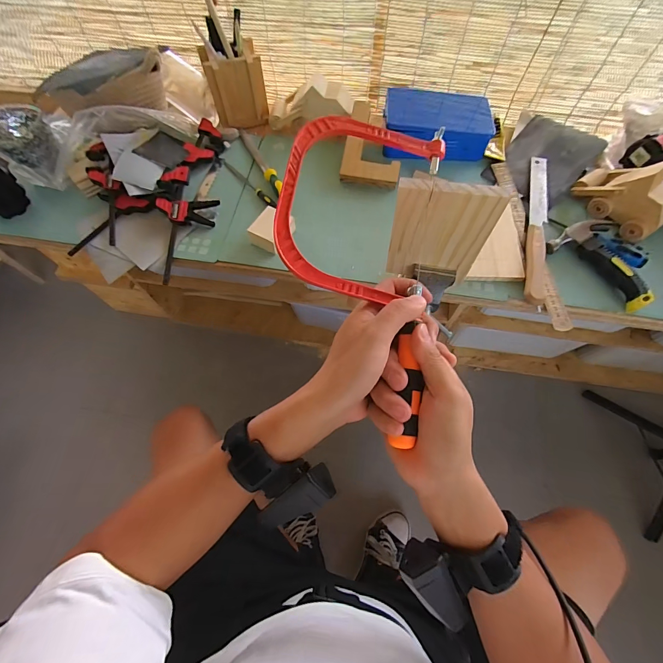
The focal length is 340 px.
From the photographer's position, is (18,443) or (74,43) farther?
(18,443)

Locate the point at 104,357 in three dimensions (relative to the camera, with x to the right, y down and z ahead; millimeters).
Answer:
(-951, 111, 1418)

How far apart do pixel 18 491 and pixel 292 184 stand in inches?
56.32

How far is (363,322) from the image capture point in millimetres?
281

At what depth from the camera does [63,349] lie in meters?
1.292

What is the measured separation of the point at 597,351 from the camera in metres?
0.990

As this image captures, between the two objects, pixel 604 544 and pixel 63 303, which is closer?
pixel 604 544

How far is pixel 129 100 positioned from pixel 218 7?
0.221 meters

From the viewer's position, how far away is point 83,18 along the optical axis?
64.8 centimetres

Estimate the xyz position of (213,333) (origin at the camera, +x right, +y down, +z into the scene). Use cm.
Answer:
(-38.3, 0.8, 109.8)

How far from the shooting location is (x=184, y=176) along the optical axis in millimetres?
572

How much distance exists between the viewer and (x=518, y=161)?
1.984 ft

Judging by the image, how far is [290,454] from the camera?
0.936 ft

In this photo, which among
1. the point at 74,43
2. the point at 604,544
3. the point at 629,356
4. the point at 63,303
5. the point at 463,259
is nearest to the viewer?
the point at 463,259

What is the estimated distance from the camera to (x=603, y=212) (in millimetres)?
552

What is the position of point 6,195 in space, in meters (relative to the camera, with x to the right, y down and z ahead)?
(-0.539, -0.226, 0.563)

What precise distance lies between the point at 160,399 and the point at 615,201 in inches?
50.06

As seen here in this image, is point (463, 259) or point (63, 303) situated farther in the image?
point (63, 303)

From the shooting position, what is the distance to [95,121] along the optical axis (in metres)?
0.580

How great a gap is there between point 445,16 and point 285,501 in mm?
747

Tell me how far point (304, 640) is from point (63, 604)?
0.192m

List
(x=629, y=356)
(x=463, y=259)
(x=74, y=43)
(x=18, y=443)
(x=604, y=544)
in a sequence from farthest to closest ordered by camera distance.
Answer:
(x=18, y=443) → (x=629, y=356) → (x=74, y=43) → (x=604, y=544) → (x=463, y=259)

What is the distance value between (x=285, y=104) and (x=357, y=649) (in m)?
0.815
